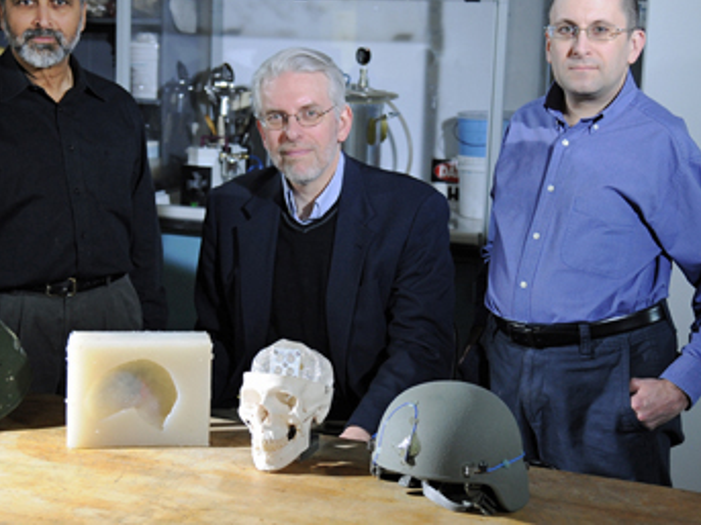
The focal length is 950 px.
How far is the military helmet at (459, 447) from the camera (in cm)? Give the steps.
Opposite edges: (370, 454), (524, 453)
True span ≈ 23.0 cm
Span in the image = √((524 − 370)² + (454 − 453)²) = 154 px
Distance = focal length × true span / span in the image = 950 × 23.0 / 154 = 141.9 cm
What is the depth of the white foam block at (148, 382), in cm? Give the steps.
Opposite edges: (66, 390), (211, 390)
True span ≈ 24.7 cm
Span in the image = 211 − 66 = 145 px
Distance = focal length × true span / span in the image = 950 × 24.7 / 145 = 161.8 cm
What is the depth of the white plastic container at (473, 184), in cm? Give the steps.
Opposite edges: (472, 156), (472, 219)
True span ≈ 23.3 cm
Span in the image = 219 − 156 = 63 px
Distance = focal length × true span / span in the image = 950 × 23.3 / 63 = 351.3 cm
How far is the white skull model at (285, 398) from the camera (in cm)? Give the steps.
Opposite edges: (280, 339), (280, 469)
True span ≈ 21.2 cm
Span in the image = 469 − 339 = 130 px
Distance = focal length × true span / span in the image = 950 × 21.2 / 130 = 154.9 cm
